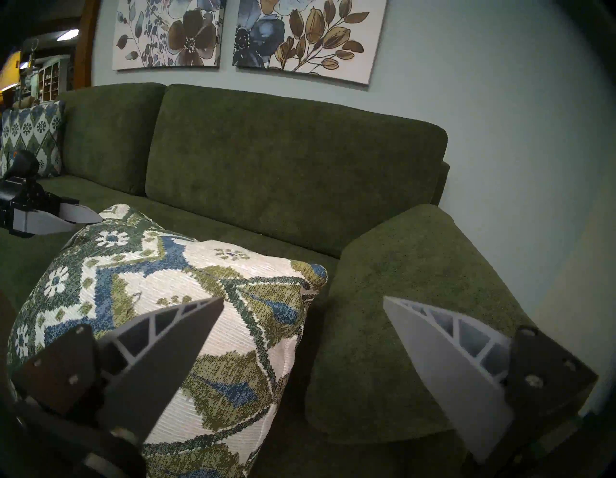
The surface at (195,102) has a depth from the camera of 29.6 in.
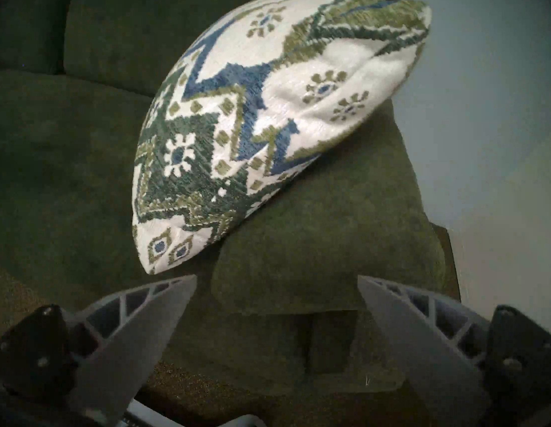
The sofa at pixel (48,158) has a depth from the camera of 17.8 in.
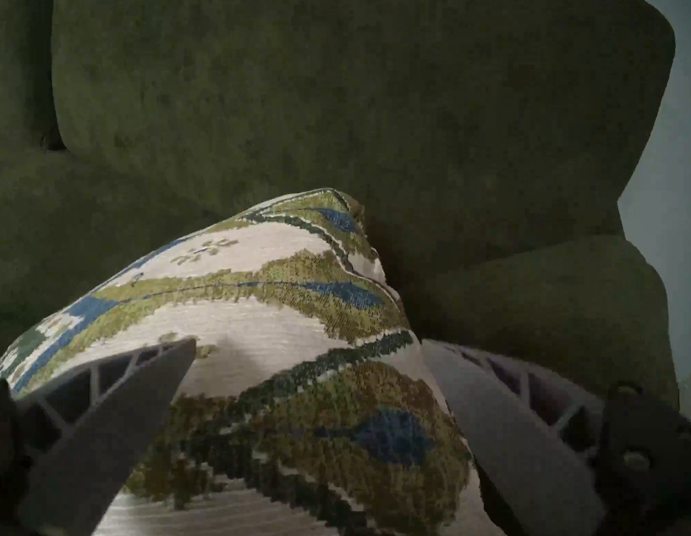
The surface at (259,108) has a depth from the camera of 16.2 in.
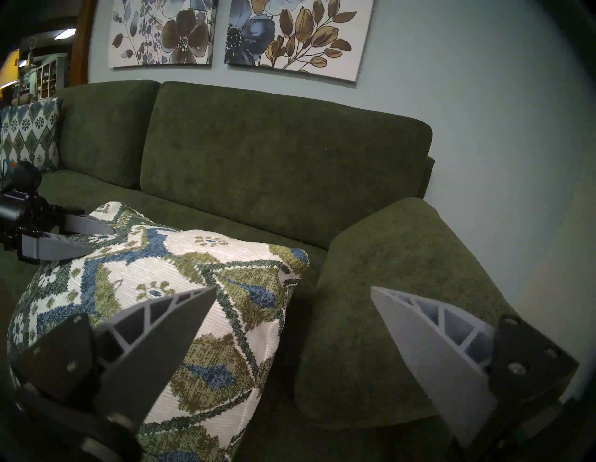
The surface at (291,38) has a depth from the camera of 33.3 in.
